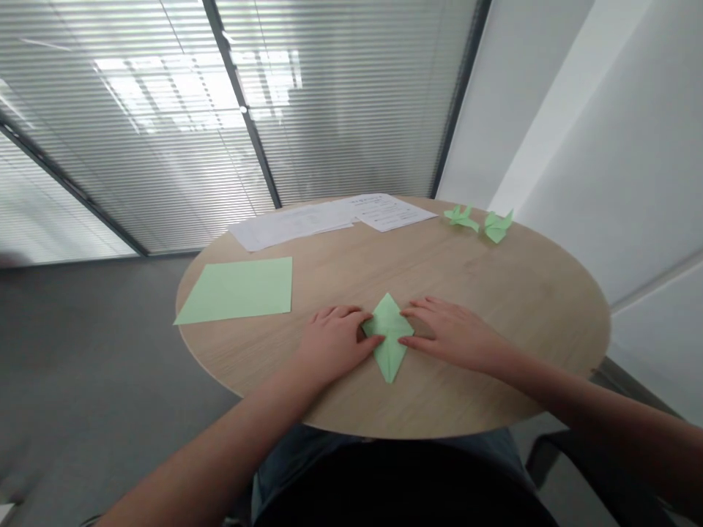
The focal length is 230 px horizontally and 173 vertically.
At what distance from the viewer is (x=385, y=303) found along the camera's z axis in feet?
1.360

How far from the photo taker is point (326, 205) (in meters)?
0.793

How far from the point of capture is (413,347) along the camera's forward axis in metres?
0.329

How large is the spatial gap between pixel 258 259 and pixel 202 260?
0.127 meters

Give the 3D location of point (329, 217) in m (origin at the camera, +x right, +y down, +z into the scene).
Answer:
(-0.067, -0.186, 0.714)

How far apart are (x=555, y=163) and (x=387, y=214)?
0.837 m

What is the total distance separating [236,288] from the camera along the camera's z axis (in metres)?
0.454

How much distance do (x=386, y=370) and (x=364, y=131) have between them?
5.587ft

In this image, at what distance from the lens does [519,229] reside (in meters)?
0.645

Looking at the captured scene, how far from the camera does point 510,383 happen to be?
0.867 feet

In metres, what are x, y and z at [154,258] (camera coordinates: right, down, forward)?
(-1.692, -0.052, 1.943)

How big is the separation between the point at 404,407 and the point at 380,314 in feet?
0.528

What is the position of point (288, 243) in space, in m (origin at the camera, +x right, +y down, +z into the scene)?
(-0.164, -0.069, 0.601)

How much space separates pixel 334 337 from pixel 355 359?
0.153 ft

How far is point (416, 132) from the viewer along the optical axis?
1402mm

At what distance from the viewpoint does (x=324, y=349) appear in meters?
0.290

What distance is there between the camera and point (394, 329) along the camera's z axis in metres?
0.370

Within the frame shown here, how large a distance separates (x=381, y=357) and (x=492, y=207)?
1180mm
